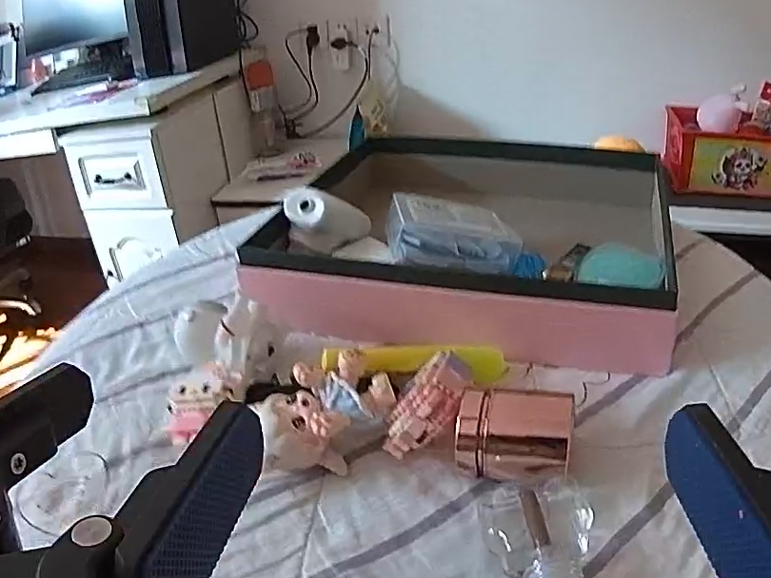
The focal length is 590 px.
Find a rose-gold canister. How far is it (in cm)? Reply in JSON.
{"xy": [510, 435], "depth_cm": 25.3}
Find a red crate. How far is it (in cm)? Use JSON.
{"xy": [748, 161], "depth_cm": 127.1}
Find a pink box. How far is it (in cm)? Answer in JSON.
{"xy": [558, 195], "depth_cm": 54.3}
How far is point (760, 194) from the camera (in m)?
1.30
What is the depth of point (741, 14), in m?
1.30
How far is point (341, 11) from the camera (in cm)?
146.1
